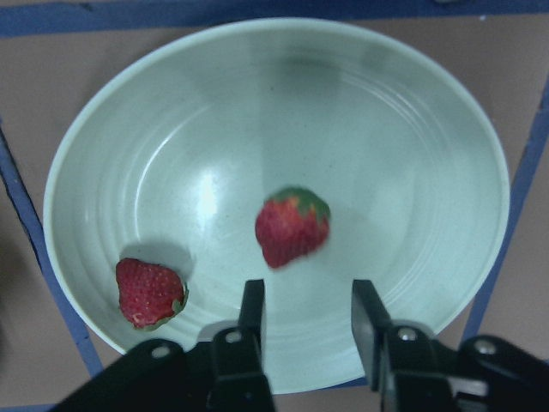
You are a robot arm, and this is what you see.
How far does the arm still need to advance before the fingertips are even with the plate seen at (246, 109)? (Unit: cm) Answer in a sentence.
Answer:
The approach-axis offset between the TCP and the plate seen at (246, 109) is 1.2 centimetres.
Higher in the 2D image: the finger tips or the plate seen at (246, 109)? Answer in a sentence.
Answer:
The plate seen at (246, 109) is higher in the 2D image.
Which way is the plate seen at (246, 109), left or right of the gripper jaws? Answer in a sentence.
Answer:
For alignment with the plate seen at (246, 109), the direction of travel is left.
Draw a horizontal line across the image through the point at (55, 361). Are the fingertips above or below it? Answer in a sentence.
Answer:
The fingertips appear above the point at (55, 361) in the image.
